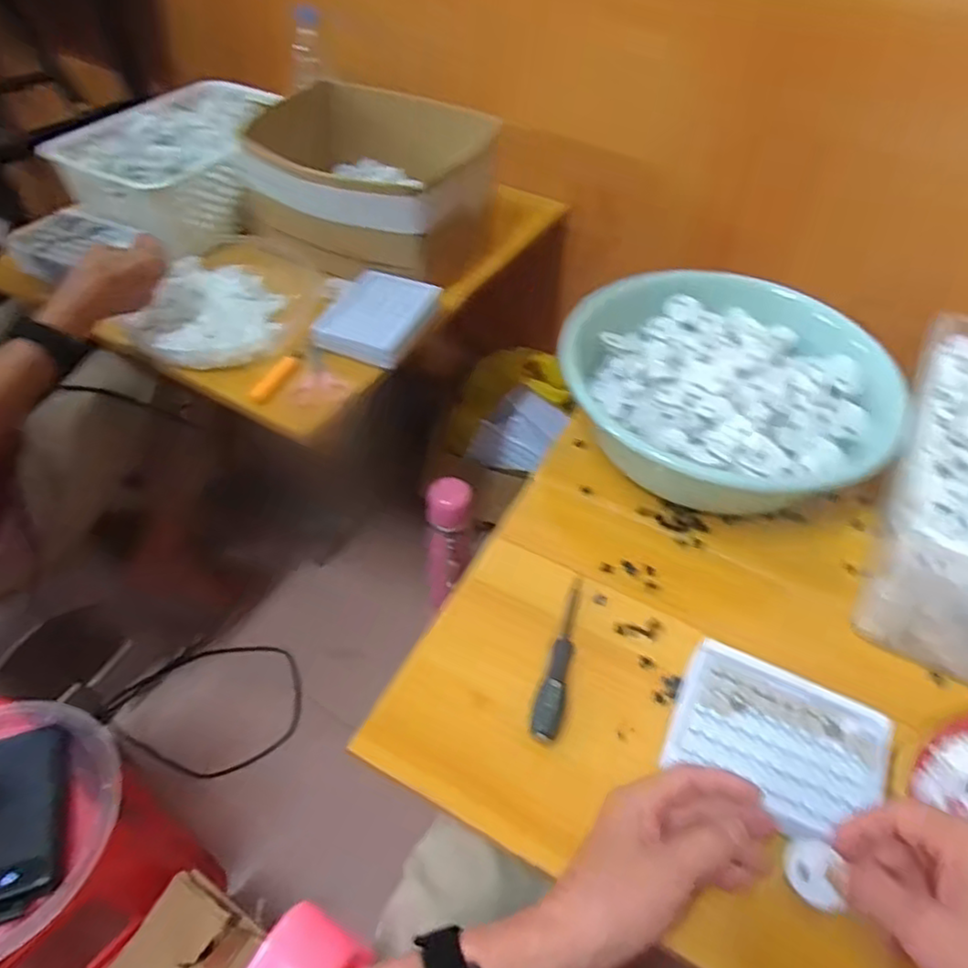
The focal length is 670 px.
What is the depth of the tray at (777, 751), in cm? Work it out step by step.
Endpoints: (675, 703), (885, 796)
Physical span: about 15.8 cm
Span in pixels = sqrt((885 - 675)^2 + (796 - 703)^2) = 230 px
Depth = focal length * physical span / span in pixels = 670 * 15.8 / 230 = 46.0 cm
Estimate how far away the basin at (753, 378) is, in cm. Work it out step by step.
Endpoints: (567, 387), (908, 387)
Physical span: about 33.3 cm
Span in pixels = 908 - 567 = 341 px
Depth = focal length * physical span / span in pixels = 670 * 33.3 / 341 = 65.4 cm
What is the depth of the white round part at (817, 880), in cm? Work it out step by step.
Endpoints: (815, 839), (815, 909)
Physical span: about 3.8 cm
Span in pixels = 909 - 839 = 70 px
Depth = focal length * physical span / span in pixels = 670 * 3.8 / 70 = 36.4 cm
